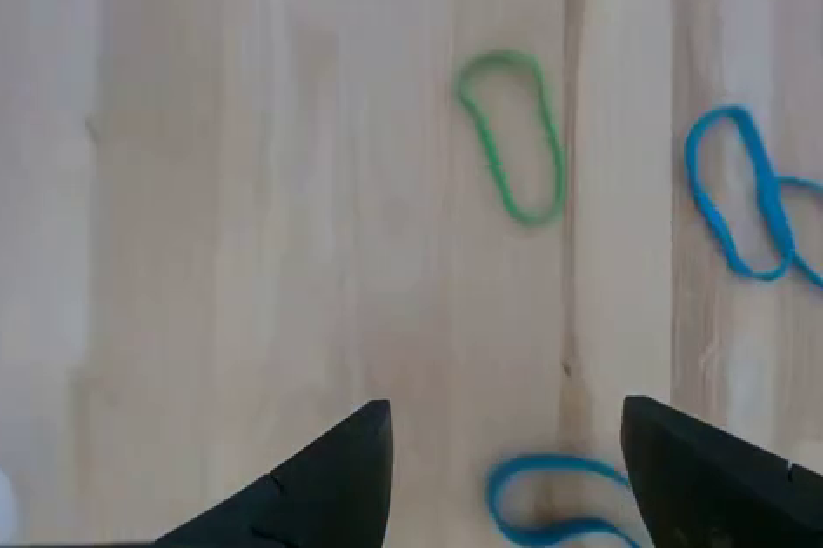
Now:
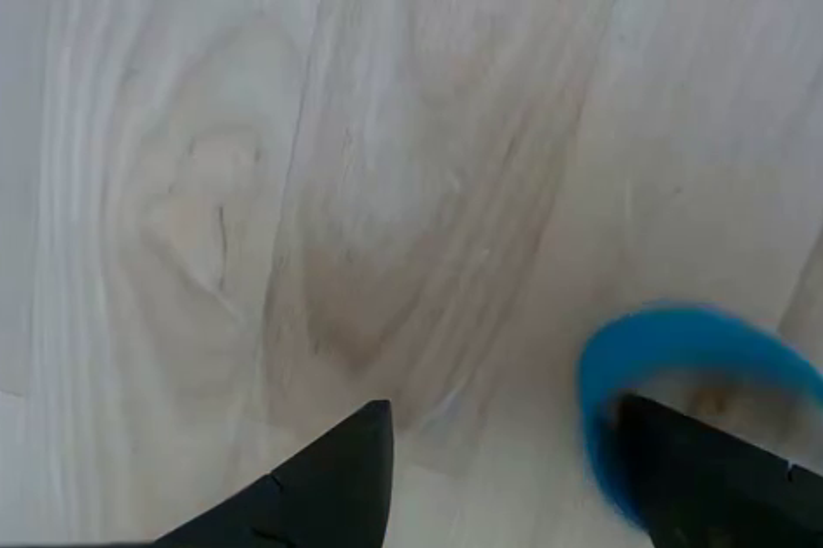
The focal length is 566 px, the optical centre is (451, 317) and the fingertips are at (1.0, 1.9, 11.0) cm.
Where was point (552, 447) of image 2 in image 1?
[485, 542]
